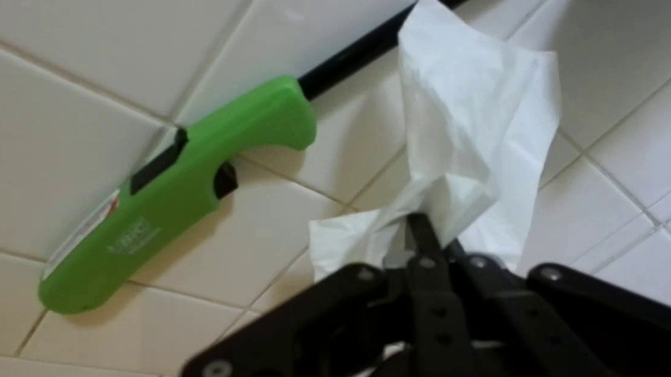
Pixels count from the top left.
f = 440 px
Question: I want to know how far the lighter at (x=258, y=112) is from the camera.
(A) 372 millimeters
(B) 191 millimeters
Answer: (B)

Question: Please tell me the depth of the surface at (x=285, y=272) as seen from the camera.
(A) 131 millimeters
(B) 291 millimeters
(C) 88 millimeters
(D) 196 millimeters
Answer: (B)

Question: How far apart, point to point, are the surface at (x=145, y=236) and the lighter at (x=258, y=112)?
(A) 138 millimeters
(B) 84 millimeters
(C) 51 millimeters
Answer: (B)

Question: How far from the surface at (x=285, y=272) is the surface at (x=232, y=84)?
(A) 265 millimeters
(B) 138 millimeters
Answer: (B)

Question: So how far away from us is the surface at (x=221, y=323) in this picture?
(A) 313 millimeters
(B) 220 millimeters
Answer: (A)

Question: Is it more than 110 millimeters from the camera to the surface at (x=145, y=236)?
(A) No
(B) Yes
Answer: (B)

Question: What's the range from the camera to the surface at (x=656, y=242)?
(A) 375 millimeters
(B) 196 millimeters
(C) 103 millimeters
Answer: (A)

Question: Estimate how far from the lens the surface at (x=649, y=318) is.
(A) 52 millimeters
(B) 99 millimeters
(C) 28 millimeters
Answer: (B)

